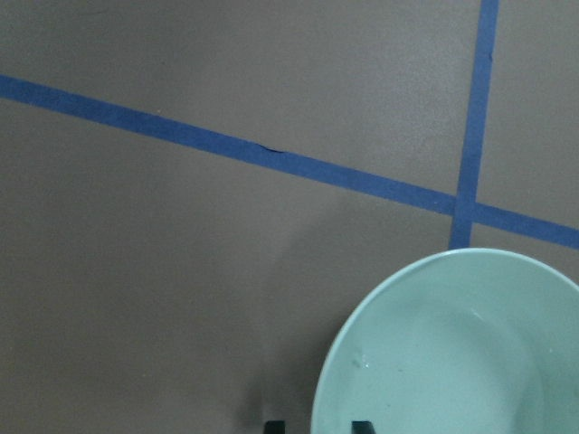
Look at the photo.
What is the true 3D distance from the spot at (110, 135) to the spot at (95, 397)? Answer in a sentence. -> The spot at (110, 135) and the spot at (95, 397) sit about 10.8 cm from each other.
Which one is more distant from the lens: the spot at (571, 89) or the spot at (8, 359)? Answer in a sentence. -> Comparing the spot at (8, 359) and the spot at (571, 89), the more distant object is the spot at (571, 89).
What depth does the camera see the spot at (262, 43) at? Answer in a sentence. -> The image puts the spot at (262, 43) at a depth of 19.8 cm.
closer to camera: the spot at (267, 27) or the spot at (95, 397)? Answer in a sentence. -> Of the spot at (267, 27) and the spot at (95, 397), nearest the camera position is the spot at (95, 397).
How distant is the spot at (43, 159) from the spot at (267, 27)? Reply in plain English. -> Straight-line distance, the spot at (267, 27) to the spot at (43, 159): 11.6 cm.
